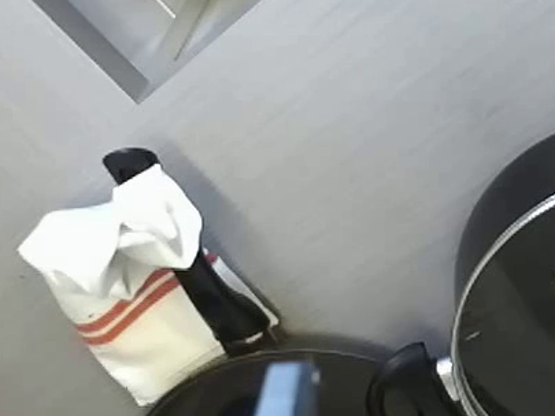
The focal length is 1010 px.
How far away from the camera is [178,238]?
626mm

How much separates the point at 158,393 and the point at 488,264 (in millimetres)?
314

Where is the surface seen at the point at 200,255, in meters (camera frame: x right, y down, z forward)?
(-0.050, 0.032, 0.685)

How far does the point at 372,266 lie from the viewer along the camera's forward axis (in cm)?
75.0

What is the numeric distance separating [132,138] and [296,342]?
202 millimetres

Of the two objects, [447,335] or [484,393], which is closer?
[484,393]

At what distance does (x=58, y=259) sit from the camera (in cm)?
63.0

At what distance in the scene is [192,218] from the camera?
2.087 feet

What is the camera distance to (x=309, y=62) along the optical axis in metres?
0.678

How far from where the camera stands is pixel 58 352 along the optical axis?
0.835 metres

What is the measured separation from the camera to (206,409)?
2.661 ft

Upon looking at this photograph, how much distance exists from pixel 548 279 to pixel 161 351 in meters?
0.318

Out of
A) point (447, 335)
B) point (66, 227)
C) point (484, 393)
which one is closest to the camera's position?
point (66, 227)

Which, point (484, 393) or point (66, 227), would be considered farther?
point (484, 393)

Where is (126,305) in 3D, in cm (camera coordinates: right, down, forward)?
(-11.0, 7.4, 76.0)

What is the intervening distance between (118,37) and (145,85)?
3.8 centimetres

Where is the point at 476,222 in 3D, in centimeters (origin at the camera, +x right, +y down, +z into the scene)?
(13.1, 0.9, 65.5)

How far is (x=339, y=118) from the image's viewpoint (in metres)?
0.695

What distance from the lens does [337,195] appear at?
723 millimetres

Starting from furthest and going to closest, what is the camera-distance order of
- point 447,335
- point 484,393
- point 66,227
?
point 447,335 → point 484,393 → point 66,227

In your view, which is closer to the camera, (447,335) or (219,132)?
(219,132)

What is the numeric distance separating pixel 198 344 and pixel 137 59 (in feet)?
0.703

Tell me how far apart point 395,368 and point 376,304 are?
0.109 metres
